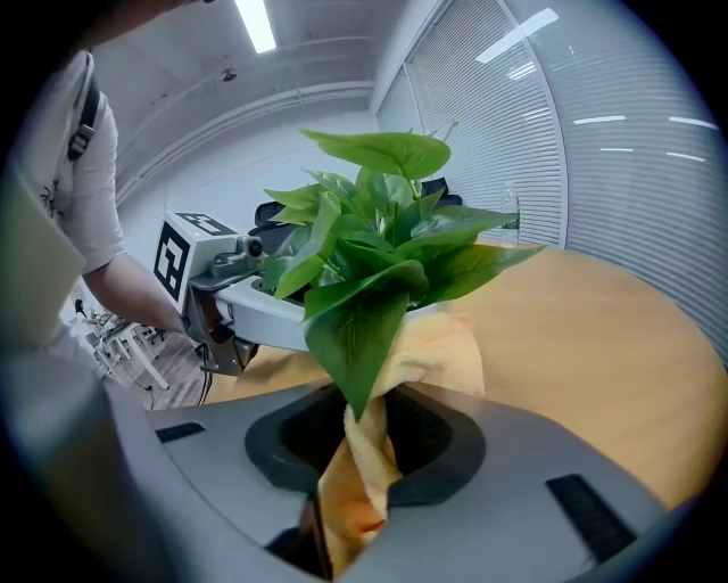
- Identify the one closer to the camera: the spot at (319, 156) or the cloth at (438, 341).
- The cloth at (438, 341) is closer.
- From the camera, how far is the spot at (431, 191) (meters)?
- Approximately 1.191 meters.
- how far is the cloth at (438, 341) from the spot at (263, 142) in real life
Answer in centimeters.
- The distance is about 333.6 centimeters.
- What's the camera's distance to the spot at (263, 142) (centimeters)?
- That's 190.1 centimeters.
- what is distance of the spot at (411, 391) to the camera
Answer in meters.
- About 0.084 meters.
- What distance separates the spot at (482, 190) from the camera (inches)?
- It's 34.3 inches away.
